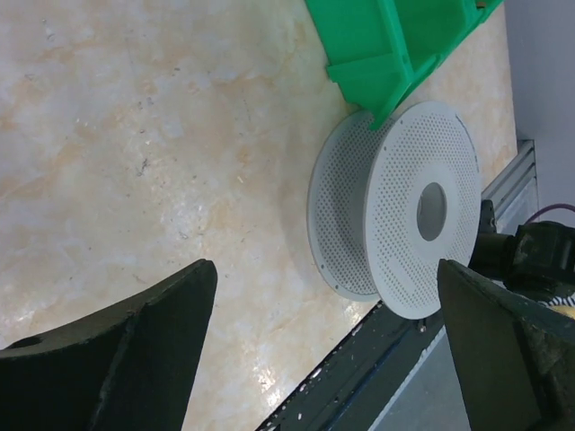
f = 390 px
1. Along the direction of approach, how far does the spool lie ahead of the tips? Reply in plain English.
Along where the gripper points, the separation between its tips and the spool is 135 mm.
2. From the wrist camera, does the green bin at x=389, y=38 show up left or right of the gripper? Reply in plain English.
Relative to my fingers, the green bin is on my right.
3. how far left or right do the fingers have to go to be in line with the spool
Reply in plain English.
The TCP must translate sideways to align with the spool, by 54 mm right.
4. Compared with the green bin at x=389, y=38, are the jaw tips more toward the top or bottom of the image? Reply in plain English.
The jaw tips are nearer the bottom of the image than the green bin at x=389, y=38.
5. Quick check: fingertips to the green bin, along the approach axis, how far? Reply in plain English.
To be level with the green bin, the gripper must still advance 209 mm.
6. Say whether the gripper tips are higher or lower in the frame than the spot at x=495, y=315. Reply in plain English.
The gripper tips are higher in the frame.
